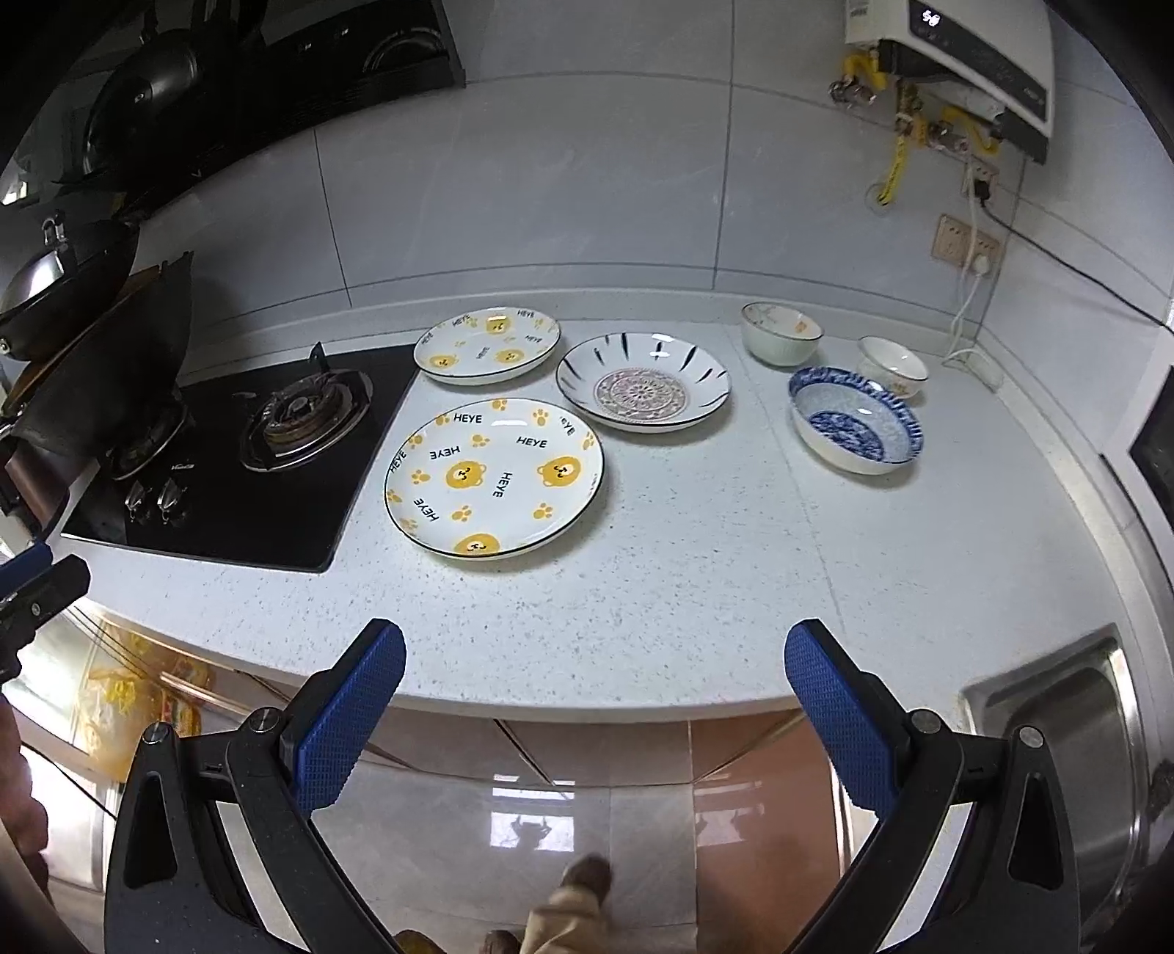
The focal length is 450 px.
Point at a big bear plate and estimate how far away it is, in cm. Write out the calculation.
Position in the image: (493, 478)
Opposite edges: (384, 502), (604, 456)
Size in pixels = sqrt((604 - 384)^2 + (502 - 456)^2) = 225 px
Real size ≈ 18.7 cm
Distance = focal length * real size / size in pixels = 450 * 18.7 / 225 = 37.4 cm
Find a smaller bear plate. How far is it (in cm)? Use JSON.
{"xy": [487, 344], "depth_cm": 55.3}
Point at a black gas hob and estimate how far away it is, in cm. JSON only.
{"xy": [243, 470], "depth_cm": 40.8}
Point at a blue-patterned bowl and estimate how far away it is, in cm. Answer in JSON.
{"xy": [855, 430], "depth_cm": 43.4}
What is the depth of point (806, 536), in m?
0.345
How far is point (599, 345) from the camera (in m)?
0.504
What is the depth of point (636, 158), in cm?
44.4
